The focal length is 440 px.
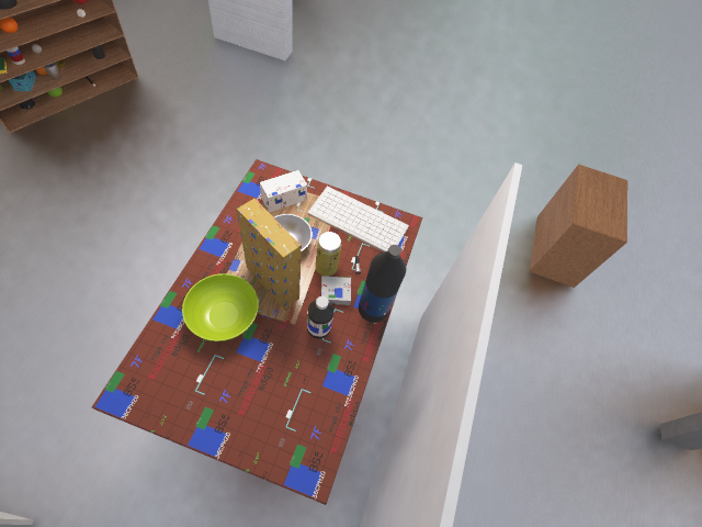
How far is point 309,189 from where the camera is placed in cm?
146.9

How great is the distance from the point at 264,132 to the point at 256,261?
5.093 feet

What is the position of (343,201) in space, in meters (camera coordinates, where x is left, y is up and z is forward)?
(0.023, 0.201, 1.437)

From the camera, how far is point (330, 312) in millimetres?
1114

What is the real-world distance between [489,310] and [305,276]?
563 millimetres

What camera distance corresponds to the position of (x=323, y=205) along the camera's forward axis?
1419 millimetres

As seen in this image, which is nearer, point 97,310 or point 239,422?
point 239,422

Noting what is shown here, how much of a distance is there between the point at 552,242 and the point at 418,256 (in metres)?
0.620

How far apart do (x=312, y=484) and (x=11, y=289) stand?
1.653 meters

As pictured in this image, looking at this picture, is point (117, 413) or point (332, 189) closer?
point (117, 413)

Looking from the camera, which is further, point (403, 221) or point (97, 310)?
point (97, 310)

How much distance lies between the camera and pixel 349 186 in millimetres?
2391

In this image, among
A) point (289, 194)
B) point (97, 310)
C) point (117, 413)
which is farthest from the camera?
point (97, 310)

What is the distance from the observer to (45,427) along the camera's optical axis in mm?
1627

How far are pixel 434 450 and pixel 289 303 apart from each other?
1.762 ft

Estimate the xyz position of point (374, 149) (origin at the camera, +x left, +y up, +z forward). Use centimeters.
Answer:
(-13.6, 65.5, 255.3)

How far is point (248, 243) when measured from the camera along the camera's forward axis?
1.139m

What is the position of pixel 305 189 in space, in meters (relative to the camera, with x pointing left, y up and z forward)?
(0.143, 0.233, 1.393)

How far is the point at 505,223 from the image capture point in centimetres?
106.6

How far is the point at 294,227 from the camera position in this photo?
1363mm

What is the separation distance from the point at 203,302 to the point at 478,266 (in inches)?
29.33

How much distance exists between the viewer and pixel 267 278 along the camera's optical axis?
1.192m

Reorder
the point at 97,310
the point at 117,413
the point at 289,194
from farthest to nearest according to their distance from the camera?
the point at 97,310 → the point at 289,194 → the point at 117,413
